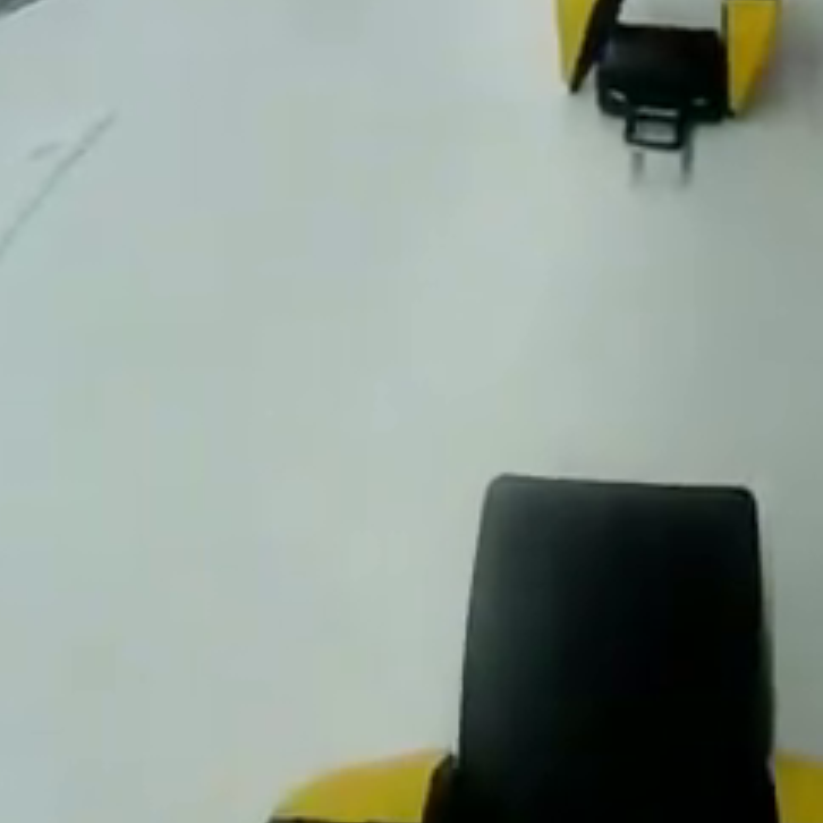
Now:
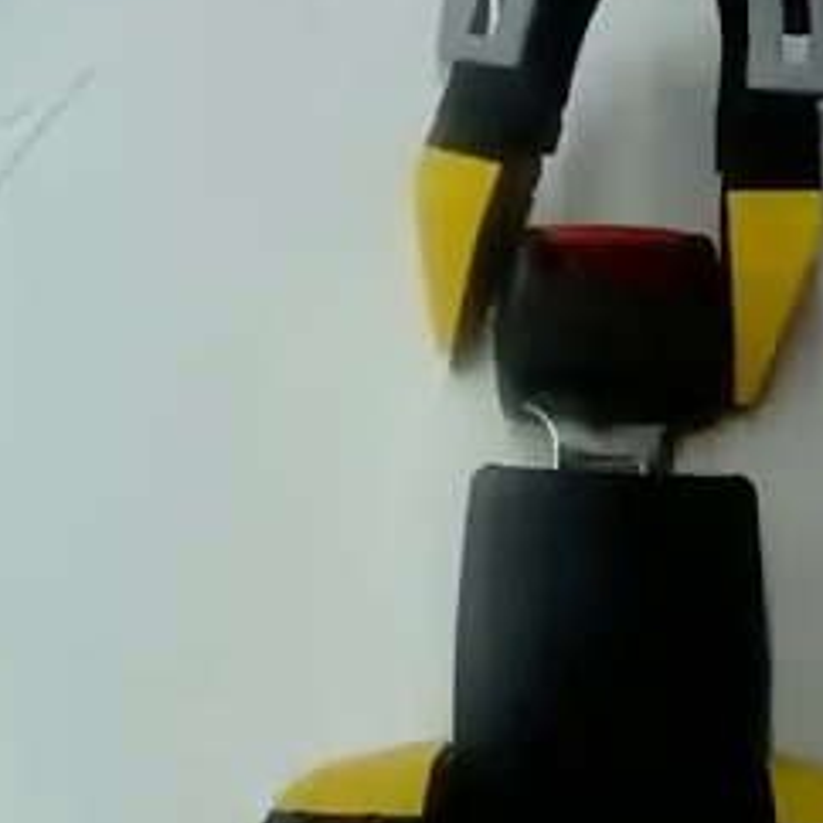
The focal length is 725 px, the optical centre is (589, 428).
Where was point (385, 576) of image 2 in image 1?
[401, 577]
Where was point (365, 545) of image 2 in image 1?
[382, 549]
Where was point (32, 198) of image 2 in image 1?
[66, 223]
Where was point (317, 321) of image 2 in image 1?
[342, 341]
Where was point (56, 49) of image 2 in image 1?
[89, 84]
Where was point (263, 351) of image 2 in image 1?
[289, 369]
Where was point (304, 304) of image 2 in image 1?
[329, 326]
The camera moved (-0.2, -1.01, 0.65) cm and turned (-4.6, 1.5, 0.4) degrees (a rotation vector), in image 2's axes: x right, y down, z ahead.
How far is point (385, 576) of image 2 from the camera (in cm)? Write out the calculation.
Match in image 1: (401, 577)
Lens distortion: too large to triangulate
Depth by eye ≈ 14.2 cm
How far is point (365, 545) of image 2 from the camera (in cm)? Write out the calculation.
Match in image 1: (382, 549)
Lens distortion: too large to triangulate
Depth by eye ≈ 14.5 cm
